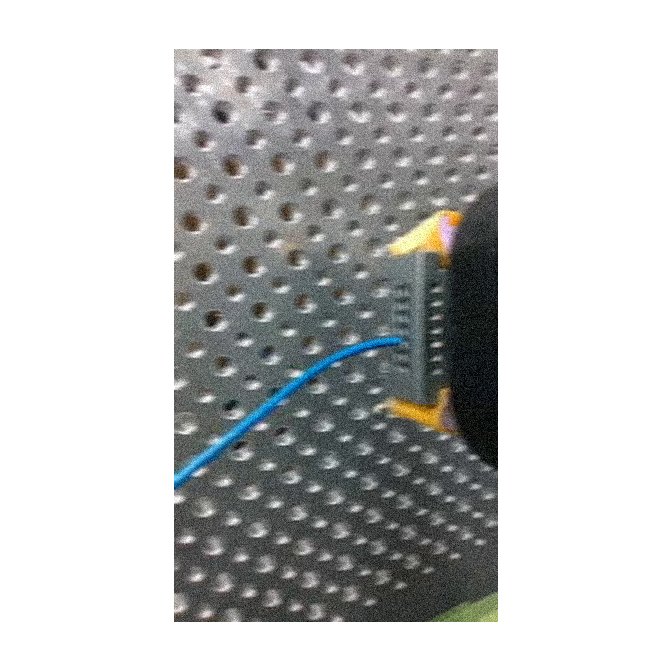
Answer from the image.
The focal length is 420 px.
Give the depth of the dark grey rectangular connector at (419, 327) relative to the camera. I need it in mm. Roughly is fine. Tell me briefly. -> Depth: 120mm.
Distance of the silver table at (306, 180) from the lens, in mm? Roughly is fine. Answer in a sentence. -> I'd say 188mm.
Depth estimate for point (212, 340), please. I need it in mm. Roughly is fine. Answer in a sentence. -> That's 179mm.
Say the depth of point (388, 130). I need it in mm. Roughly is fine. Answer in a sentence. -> That's 200mm.
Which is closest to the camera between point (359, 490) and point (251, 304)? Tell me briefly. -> Closer: point (251, 304)
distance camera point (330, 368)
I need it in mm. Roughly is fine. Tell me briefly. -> Somewhere near 204mm.
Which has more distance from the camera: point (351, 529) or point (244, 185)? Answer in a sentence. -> Point (351, 529) is farther.
